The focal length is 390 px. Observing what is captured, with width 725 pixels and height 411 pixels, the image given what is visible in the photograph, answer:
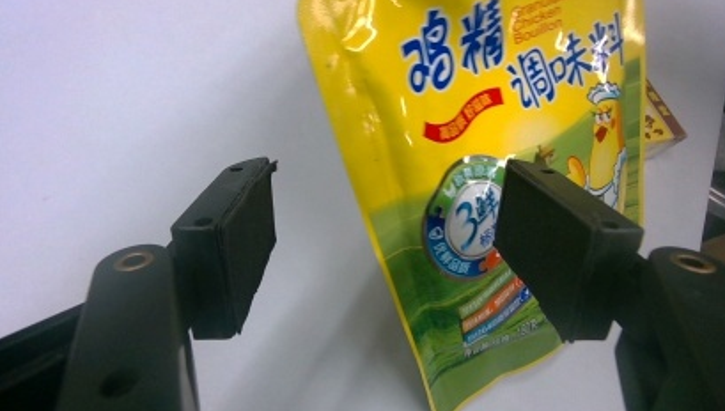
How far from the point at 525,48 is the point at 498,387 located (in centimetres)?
13.6

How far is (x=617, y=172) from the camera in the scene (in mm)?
155

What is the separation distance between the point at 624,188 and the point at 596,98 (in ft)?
0.137

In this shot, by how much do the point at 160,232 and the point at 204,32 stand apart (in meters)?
0.127

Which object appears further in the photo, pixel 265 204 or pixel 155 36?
pixel 155 36

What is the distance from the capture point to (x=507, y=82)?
0.130 meters

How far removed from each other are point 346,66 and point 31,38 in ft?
0.657

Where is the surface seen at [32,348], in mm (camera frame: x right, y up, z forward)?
(-56, -24, 65)

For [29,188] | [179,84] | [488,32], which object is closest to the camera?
[488,32]

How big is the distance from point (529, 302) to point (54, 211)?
19.7cm

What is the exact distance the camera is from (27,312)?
0.145 m

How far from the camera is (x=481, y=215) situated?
0.120m

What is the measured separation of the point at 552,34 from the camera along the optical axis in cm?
13.6

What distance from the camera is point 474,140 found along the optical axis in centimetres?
12.4

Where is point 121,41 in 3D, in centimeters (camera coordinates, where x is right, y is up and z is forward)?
(-13.3, 9.1, 21.0)

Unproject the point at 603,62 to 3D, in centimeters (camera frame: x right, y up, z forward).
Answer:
(9.2, 5.4, 14.5)

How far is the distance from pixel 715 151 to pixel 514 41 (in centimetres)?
22.8

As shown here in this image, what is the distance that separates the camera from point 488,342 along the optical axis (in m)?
0.143

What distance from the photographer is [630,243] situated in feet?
0.225

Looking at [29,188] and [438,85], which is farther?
[29,188]

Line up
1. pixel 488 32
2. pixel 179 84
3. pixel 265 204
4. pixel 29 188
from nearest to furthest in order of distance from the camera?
pixel 265 204
pixel 488 32
pixel 29 188
pixel 179 84

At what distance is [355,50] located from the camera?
108mm
